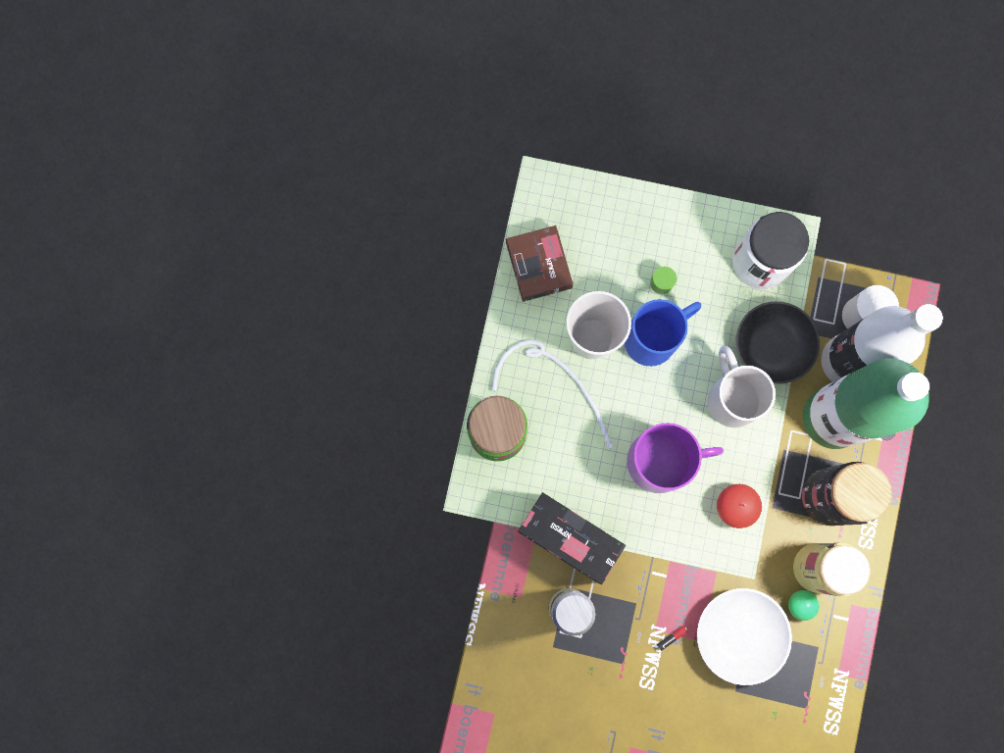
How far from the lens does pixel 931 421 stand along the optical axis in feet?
7.25

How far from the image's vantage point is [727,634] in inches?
58.85

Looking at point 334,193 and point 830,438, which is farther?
point 334,193

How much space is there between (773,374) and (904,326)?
26.9 centimetres

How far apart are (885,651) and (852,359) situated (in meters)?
0.95

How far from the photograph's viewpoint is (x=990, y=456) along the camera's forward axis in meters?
2.20

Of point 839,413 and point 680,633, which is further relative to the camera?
point 680,633

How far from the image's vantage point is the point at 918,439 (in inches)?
86.73

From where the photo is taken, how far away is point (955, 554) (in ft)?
7.12

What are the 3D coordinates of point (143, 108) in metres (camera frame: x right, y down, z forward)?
(-0.742, -0.555, 2.314)

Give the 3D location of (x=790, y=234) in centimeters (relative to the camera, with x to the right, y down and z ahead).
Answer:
(37.7, -18.5, 145.8)

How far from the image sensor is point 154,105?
231.5 centimetres

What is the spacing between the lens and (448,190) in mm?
2284

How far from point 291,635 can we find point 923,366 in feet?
4.16

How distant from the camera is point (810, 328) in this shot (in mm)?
1537

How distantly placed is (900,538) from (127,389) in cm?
154.9

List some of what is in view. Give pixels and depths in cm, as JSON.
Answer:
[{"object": "jar", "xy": [831, 569], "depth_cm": 138.0}, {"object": "battery", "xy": [672, 637], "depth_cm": 148.9}]
